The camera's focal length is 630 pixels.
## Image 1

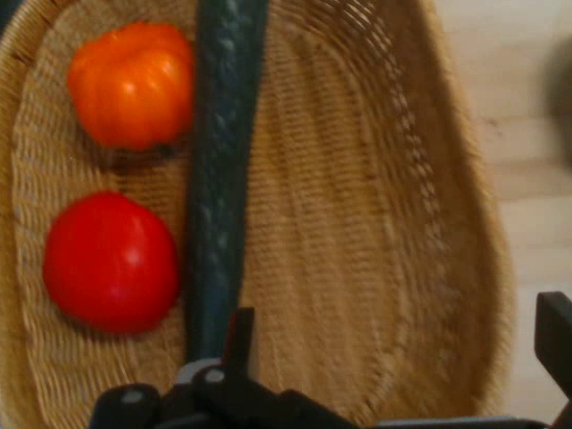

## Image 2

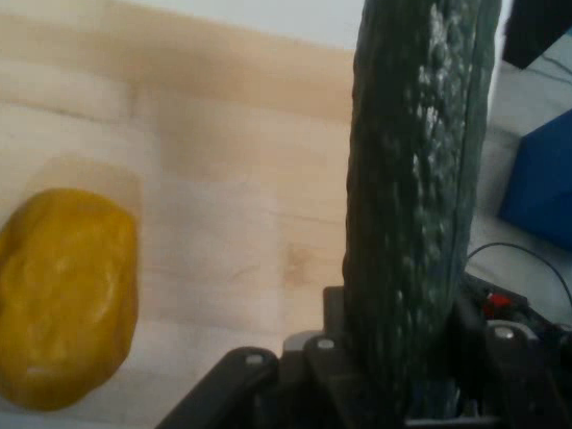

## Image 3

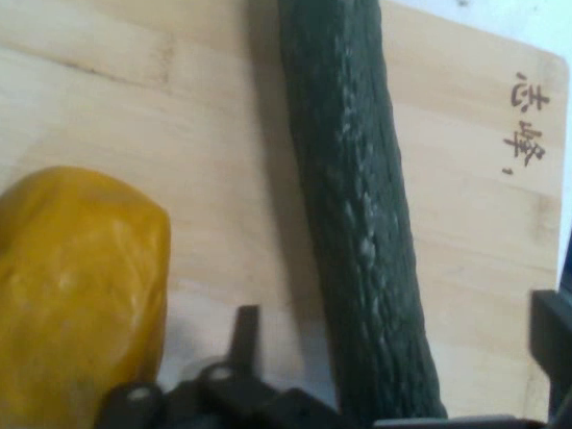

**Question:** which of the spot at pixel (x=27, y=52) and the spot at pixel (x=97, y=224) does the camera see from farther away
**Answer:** spot at pixel (x=27, y=52)

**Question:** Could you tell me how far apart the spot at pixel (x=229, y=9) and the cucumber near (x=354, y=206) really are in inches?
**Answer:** 4.0

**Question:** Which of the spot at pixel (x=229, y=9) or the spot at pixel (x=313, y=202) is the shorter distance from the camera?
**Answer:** spot at pixel (x=313, y=202)

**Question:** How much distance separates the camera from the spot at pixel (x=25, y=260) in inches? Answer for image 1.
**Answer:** 13.9

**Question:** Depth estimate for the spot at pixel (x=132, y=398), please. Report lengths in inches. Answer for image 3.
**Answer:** 4.7

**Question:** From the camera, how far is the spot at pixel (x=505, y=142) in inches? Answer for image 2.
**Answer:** 47.1

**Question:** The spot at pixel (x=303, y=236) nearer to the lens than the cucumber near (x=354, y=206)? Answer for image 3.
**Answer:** No.

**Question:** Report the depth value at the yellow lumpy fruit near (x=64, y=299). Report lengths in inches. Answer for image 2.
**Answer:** 10.0

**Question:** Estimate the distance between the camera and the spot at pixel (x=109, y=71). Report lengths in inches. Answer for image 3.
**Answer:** 9.2

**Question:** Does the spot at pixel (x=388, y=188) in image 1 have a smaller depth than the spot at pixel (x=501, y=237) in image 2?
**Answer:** Yes.

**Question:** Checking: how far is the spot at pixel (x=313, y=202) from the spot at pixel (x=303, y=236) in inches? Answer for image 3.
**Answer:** 1.2

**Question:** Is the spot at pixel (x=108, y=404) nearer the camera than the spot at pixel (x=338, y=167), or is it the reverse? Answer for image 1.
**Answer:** spot at pixel (x=108, y=404)

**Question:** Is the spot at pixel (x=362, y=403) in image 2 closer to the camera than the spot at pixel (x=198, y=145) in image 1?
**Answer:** Yes.

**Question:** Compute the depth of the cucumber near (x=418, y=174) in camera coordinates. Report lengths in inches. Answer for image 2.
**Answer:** 5.5

